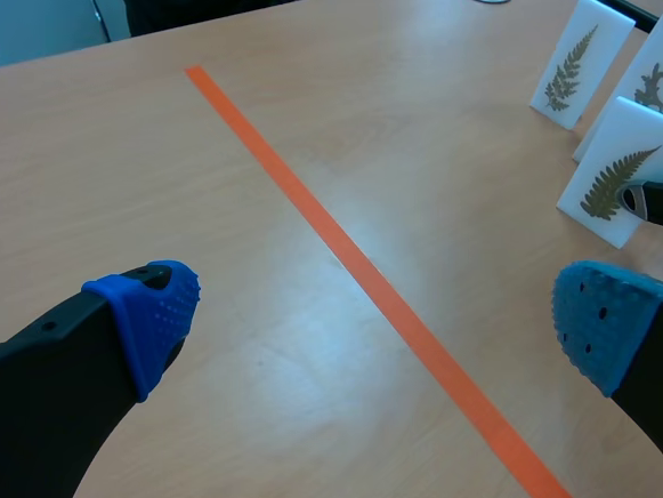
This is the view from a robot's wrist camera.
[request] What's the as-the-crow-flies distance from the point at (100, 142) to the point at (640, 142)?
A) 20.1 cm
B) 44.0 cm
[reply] B
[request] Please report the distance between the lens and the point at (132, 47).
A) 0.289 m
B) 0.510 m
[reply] B
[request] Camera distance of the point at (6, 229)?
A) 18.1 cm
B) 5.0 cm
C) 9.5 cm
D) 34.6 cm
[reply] D
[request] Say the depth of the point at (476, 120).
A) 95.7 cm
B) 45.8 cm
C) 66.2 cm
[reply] B
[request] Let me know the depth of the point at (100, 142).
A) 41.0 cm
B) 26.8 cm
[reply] A
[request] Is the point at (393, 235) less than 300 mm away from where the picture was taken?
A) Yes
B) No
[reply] B
